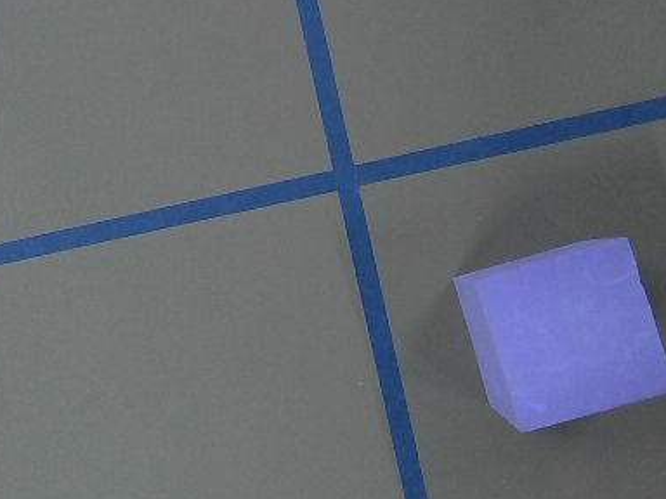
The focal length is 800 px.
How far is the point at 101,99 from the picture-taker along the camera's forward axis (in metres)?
0.373

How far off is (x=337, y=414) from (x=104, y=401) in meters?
0.109

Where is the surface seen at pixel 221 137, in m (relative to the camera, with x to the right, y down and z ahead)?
(-0.053, -0.053, 0.374)

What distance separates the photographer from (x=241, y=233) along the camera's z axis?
37.5 cm

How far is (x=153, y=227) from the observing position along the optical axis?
1.228ft

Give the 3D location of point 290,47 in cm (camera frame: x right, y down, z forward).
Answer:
(-2.0, -9.5, 37.5)

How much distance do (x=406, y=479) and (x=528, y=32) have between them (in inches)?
8.34

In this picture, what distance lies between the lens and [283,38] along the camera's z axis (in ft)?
1.228

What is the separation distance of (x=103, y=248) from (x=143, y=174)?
0.040 meters

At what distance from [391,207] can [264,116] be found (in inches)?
2.85

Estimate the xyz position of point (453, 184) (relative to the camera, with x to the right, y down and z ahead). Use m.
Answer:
(0.055, -0.030, 0.376)

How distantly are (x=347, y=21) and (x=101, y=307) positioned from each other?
17.8cm

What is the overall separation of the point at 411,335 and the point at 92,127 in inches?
7.04

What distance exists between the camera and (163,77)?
14.71 inches

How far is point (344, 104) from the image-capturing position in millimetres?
375

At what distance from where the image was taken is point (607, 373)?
1.034 ft

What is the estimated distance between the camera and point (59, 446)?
0.374 metres

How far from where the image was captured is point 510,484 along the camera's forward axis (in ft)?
1.236
